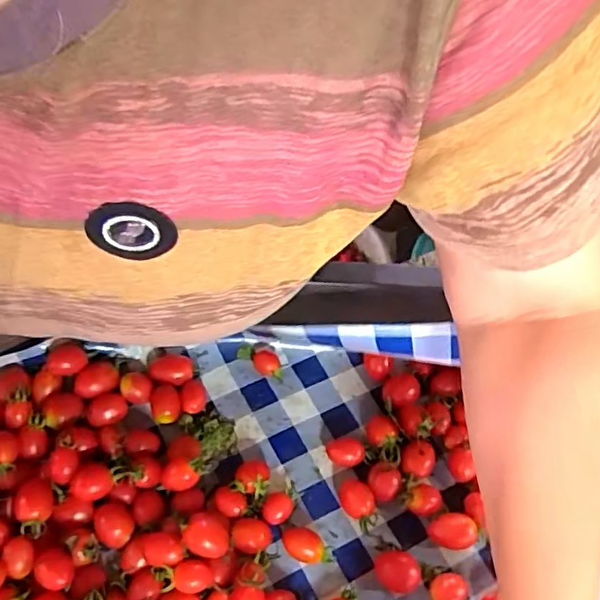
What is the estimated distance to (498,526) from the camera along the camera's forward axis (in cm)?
29.3

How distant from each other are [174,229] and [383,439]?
0.270m

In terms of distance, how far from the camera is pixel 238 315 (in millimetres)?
287

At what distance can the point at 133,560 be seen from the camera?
37.5 cm

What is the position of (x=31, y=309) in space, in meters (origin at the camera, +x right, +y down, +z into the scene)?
(-0.133, 0.005, 0.280)

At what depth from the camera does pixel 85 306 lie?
10.86 inches

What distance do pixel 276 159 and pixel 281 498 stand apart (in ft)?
0.905

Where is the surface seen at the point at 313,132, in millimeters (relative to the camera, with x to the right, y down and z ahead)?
(4, -56, 205)

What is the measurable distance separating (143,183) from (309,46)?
0.081 metres

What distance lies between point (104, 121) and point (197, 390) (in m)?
0.279

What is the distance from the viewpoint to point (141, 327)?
0.281 m

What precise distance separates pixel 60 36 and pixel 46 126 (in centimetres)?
3.2

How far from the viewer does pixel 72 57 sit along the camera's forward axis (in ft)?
0.639

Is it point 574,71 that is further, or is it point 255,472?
point 255,472

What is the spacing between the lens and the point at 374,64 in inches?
7.50

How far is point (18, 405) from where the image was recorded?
41.5 cm

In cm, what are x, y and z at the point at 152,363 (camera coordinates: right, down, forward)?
(-11.9, 5.2, 45.7)

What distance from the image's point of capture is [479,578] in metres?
0.411

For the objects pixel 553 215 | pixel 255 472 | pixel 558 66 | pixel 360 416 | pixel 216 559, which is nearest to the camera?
pixel 558 66

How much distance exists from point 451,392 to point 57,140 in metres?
0.365

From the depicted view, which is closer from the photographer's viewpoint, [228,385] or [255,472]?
[255,472]

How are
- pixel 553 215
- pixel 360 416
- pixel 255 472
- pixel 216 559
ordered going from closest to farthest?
pixel 553 215, pixel 216 559, pixel 255 472, pixel 360 416

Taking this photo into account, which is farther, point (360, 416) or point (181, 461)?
point (360, 416)
